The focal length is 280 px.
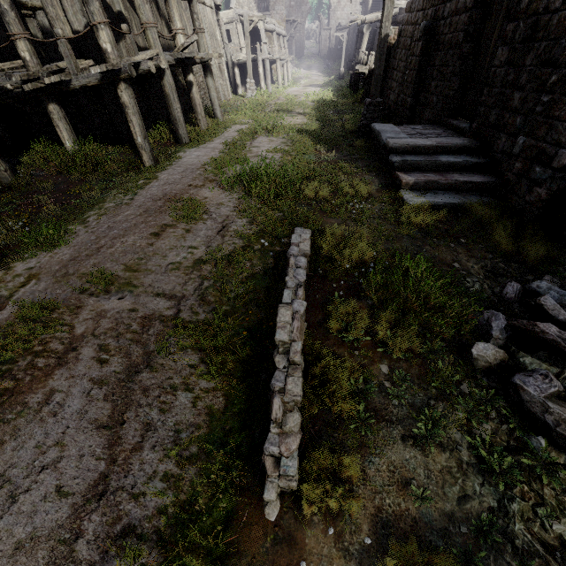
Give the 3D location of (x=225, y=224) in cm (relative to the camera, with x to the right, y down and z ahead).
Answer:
(-117, -119, 573)

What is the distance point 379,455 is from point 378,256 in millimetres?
3241

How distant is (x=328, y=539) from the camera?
7.67ft

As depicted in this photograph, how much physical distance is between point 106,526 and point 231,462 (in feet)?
3.47

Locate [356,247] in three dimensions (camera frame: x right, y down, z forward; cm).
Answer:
(131, -64, 502)

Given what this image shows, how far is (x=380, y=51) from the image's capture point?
32.0ft

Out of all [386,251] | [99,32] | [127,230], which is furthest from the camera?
[99,32]

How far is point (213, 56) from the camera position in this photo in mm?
12234

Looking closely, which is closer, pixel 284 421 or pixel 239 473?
pixel 284 421

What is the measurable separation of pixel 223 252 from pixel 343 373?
2843mm

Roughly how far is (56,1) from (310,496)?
14166mm

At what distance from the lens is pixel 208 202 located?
6527mm

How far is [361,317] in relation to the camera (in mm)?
3961

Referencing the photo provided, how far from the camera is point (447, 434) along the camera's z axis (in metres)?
2.91

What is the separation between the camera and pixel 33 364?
11.2ft

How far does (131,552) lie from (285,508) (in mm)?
1231

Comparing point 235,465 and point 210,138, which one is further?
point 210,138

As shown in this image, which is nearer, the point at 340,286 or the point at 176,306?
the point at 176,306

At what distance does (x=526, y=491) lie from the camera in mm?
2555

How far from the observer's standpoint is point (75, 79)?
7.77m

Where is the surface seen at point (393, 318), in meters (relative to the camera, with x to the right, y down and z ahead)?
(1.54, 0.50, 3.94)

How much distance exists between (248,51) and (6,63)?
52.2 ft

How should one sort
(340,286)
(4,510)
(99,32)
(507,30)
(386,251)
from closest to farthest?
1. (4,510)
2. (340,286)
3. (386,251)
4. (507,30)
5. (99,32)
